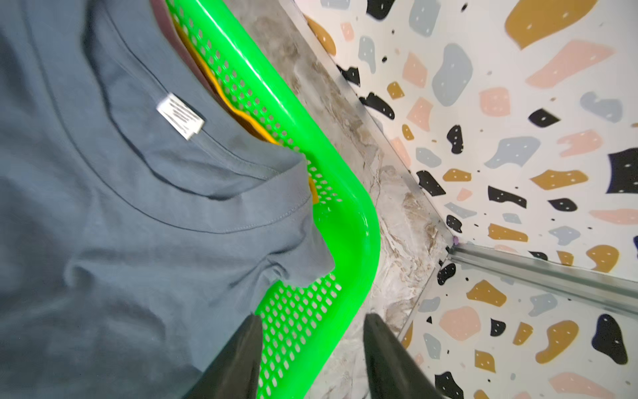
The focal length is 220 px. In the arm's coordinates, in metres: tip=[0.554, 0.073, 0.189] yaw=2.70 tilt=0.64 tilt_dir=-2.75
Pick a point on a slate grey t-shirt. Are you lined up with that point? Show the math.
Slate grey t-shirt: at (154, 229)
Spot straight below the gripper: (267, 268)
Gap right in the picture ≈ -0.075 m
Gap up in the picture ≈ 0.030 m
Picture right, in the arm's axes = (cos(yaw), sin(yaw)) = (cos(2.70), sin(2.70)) = (-0.904, 0.427)
Picture up, in the arm's axes = (-sin(yaw), cos(yaw)) = (-0.427, -0.904)
Move = gap right × picture right + gap up × picture up = -0.075 × (-0.904, 0.427) + 0.030 × (-0.427, -0.904) = (0.055, -0.059) m
Target = tip + move = (0.554, 0.073) + (0.055, -0.059) = (0.609, 0.014) m
Distance to move = √(0.055² + (-0.059)²) = 0.081 m
Lined up (within 0.02 m)? 0.081 ≥ 0.02, so no
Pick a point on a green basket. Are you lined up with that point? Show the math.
Green basket: at (306, 316)
Spot straight below the gripper: (267, 268)
Gap right in the picture ≈ 0.039 m
Gap up in the picture ≈ -0.048 m
Picture right, in the arm's axes = (cos(yaw), sin(yaw)) = (cos(2.70), sin(2.70)) = (-0.904, 0.427)
Picture up, in the arm's axes = (-sin(yaw), cos(yaw)) = (-0.427, -0.904)
Move = gap right × picture right + gap up × picture up = 0.039 × (-0.904, 0.427) + (-0.048) × (-0.427, -0.904) = (-0.015, 0.060) m
Target = tip + move = (0.554, 0.073) + (-0.015, 0.060) = (0.539, 0.133) m
Distance to move = √((-0.015)² + 0.060²) = 0.062 m
Lined up (within 0.02 m)? 0.062 ≥ 0.02, so no
